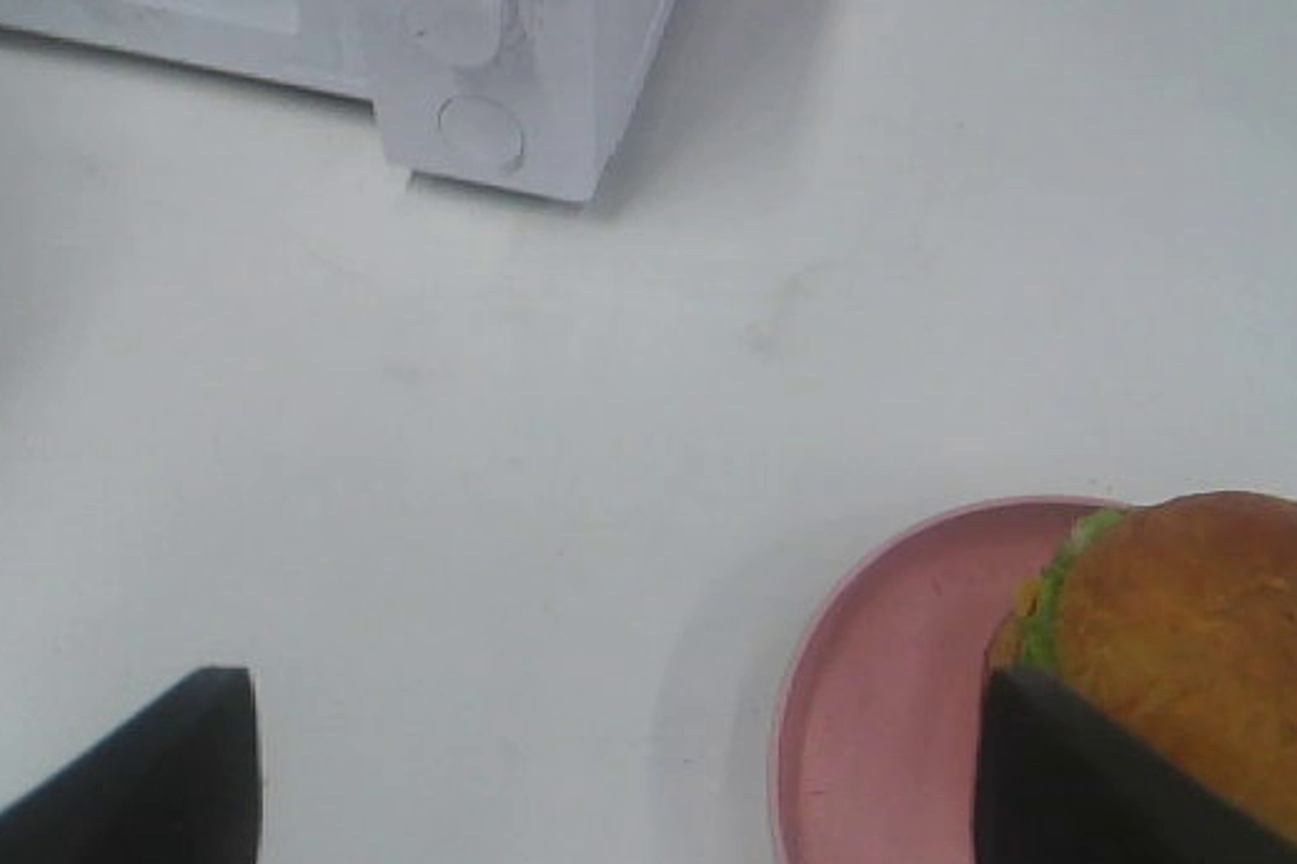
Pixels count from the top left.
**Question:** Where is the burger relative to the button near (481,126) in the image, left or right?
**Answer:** right

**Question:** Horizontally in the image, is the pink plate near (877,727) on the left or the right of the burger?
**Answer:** left

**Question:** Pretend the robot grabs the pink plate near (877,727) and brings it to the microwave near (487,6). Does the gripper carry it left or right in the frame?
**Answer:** left

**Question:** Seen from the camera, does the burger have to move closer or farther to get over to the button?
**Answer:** farther

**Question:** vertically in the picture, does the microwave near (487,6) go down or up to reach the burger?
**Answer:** down

